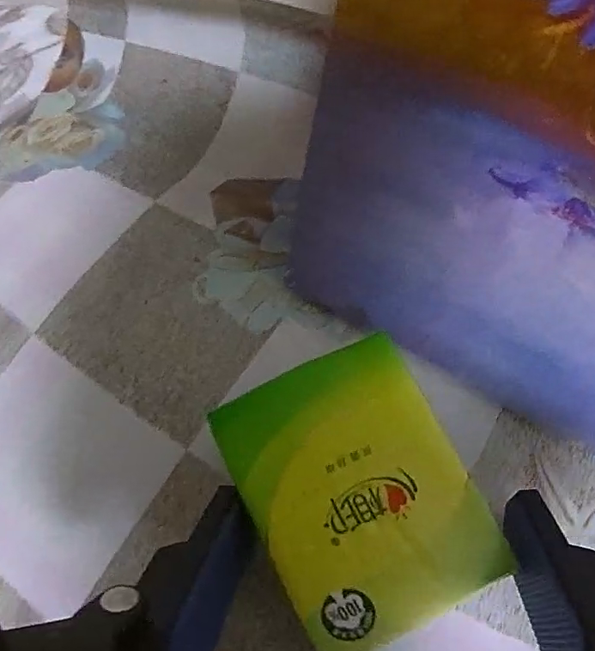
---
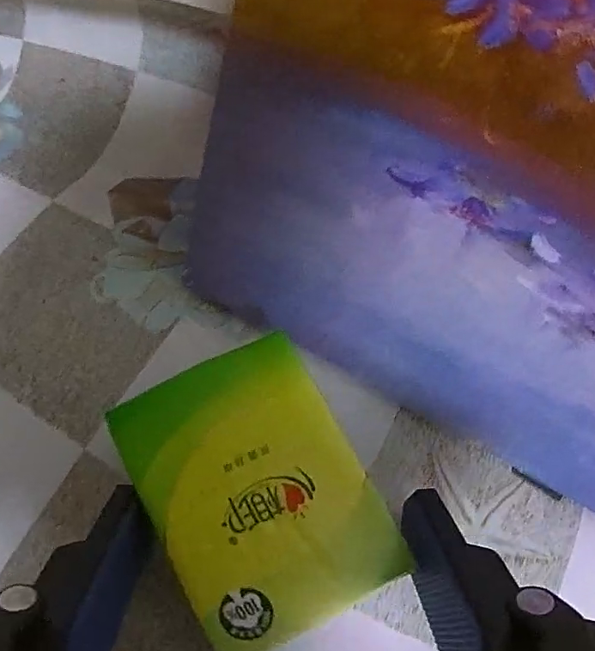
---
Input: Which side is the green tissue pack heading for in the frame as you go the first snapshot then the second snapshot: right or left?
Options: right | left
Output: left
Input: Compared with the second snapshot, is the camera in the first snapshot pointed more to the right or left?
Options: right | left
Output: left
